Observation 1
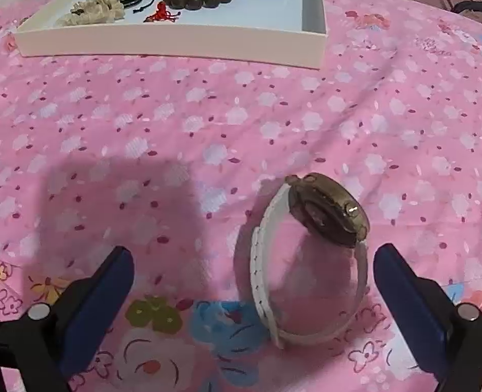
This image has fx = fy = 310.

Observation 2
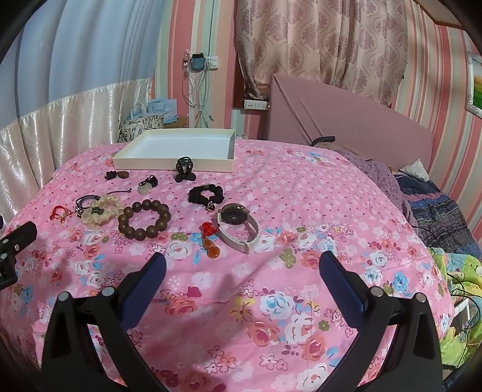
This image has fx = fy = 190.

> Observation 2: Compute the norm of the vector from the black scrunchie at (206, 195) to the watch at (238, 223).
Roughly 101mm
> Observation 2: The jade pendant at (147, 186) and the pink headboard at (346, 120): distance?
Roughly 1311mm
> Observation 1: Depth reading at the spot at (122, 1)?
Roughly 309mm
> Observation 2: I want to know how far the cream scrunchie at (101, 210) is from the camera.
Roughly 271mm
